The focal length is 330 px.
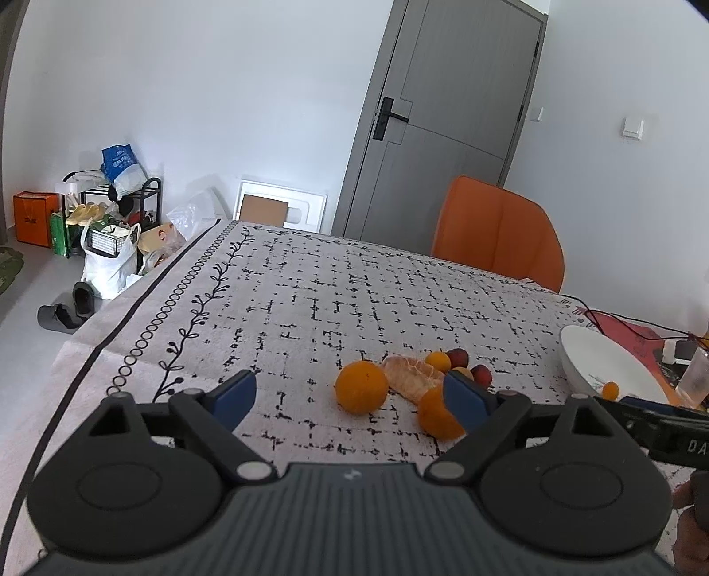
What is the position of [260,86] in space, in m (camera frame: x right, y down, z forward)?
(-0.449, -1.038, 1.348)

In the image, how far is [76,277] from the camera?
1354 millimetres

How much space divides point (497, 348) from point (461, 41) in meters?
1.71

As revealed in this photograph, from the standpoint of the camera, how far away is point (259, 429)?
0.19 metres

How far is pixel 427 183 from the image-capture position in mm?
1653

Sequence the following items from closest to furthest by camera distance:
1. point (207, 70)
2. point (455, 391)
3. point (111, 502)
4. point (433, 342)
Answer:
point (111, 502)
point (455, 391)
point (433, 342)
point (207, 70)

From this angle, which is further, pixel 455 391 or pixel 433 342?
pixel 433 342

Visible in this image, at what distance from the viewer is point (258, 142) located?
58.71 inches

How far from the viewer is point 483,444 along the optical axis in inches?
2.65

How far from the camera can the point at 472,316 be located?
1.322 ft

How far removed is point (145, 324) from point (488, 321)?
388 mm

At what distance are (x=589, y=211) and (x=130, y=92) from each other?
2.29 meters

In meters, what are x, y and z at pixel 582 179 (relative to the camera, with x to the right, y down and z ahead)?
(0.965, -0.486, 1.067)

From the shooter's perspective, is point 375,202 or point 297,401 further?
point 375,202

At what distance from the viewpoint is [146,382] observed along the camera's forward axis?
0.631ft

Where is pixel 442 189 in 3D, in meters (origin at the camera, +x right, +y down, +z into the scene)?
(0.491, -0.574, 1.675)

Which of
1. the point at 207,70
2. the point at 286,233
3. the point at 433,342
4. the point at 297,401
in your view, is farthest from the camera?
the point at 207,70

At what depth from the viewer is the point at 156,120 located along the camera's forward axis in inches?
53.18

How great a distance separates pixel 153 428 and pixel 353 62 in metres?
1.72

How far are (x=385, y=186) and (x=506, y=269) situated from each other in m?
0.96

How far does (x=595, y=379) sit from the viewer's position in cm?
33.6

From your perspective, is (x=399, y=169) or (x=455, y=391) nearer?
(x=455, y=391)

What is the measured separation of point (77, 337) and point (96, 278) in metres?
1.47
